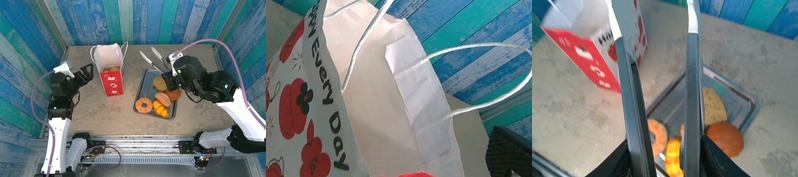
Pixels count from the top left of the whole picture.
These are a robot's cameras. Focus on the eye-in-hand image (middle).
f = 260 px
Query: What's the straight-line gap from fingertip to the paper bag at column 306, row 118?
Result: Measured at the fingertips, my distance to the paper bag at column 306, row 118 is 136 mm.
